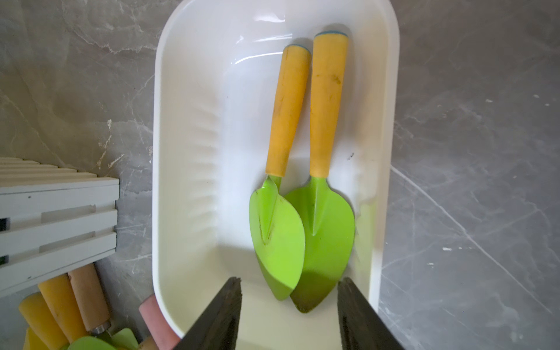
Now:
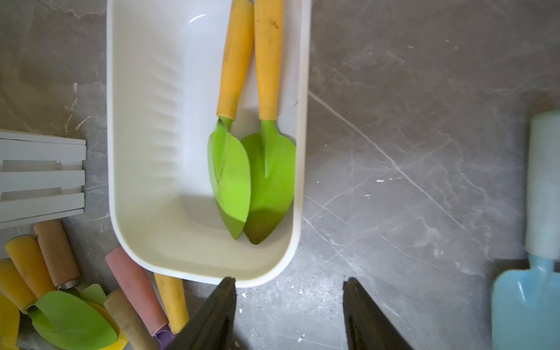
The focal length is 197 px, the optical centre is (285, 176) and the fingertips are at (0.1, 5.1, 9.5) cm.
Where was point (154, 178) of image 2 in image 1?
[194, 232]
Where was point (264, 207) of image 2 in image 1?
[312, 270]
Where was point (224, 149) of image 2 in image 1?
[274, 212]
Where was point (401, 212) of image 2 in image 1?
[472, 286]
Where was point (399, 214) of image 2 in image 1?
[469, 288]
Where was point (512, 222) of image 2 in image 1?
out of view
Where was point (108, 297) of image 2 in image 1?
[140, 346]
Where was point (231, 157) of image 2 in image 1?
[283, 222]
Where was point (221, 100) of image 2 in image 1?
[271, 158]
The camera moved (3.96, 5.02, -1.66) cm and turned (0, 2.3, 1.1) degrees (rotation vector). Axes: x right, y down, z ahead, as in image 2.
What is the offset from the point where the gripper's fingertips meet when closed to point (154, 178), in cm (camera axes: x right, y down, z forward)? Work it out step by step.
In image 1: (194, 232)
Lens distortion: small
Corrected for the turn = (194, 232) rotated by (0, -2.3, -1.1) degrees = (185, 235)
Shift in y = 235 - 178 = 57 px
Pixels from centre = 235 - 176 = 59 px
Depth = (focal length * move down - pixels from centre * move ahead) / shift = (197 * 5.02 - 59 * (-1.66)) / 57 = (988.94 - (-97.94)) / 57 = 1086.88 / 57 = 19.1 cm
Right of the camera = (x - centre x) * depth / focal length = (154 - 285) * 19.1 / 197 = -12.7 cm
Down from the camera = (y - centre y) * depth / focal length = (178 - 176) * 19.1 / 197 = 0.2 cm
From the fingertips = (right, down, depth) - fingertips = (-12.7, 0.2, 19.1) - (0.1, 5.1, 9.5) = (-12.8, -4.9, 9.6) cm
Between the fingers? no
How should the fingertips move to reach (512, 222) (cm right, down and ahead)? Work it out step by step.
In image 1: out of view, so can't triangulate
Estimated depth ≈ 16.7 cm
Right of the camera ≈ 19.3 cm
Down from the camera ≈ 3.7 cm
From the fingertips = (right, down, depth) - fingertips = (19.3, 3.7, 16.7) - (0.1, 5.1, 9.5) = (19.2, -1.4, 7.2) cm
Between the fingers? no
